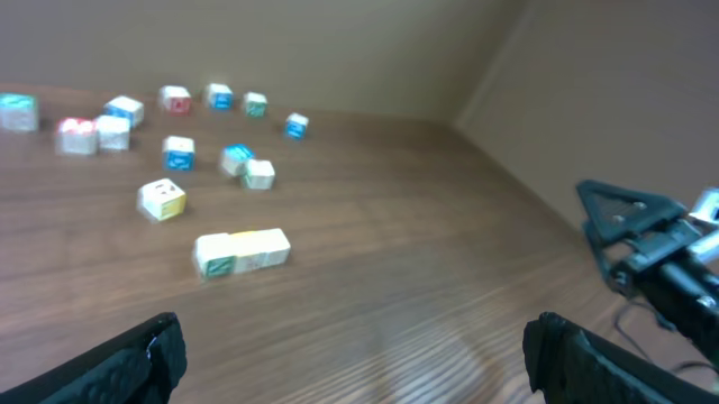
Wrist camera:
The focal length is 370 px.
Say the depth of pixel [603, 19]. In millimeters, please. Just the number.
842

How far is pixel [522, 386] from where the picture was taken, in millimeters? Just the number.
427

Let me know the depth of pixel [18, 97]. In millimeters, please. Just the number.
412

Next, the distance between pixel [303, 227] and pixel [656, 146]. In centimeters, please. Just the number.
79.0

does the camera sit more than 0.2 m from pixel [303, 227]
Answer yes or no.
Yes.

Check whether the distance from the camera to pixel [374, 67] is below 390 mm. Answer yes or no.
No.

